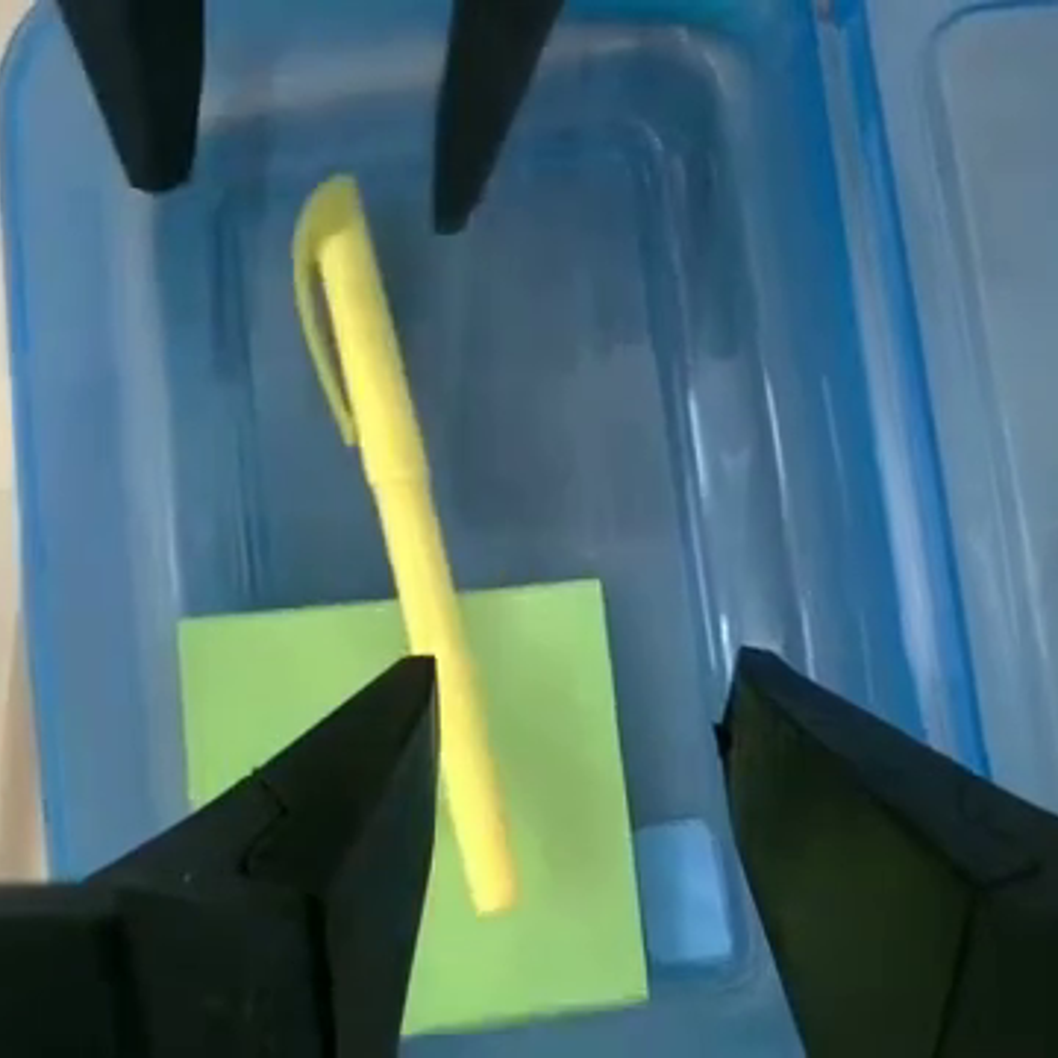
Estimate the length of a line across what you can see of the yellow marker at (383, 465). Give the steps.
Actual size ≈ 13.1 cm
Edges: (314, 195), (498, 909)
Size in the image = √((498 - 314)² + (909 - 195)²) = 737 px
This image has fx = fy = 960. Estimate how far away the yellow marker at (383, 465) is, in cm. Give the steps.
Depth = focal length · actual size / size in the image = 960 · 13.1 / 737 = 17.1 cm
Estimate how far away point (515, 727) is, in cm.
16.9
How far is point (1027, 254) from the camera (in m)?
0.18
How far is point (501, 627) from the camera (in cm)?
17.1
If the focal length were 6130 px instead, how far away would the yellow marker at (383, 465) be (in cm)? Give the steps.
Depth = focal length · actual size / size in the image = 6130 · 13.1 / 737 = 109.0 cm
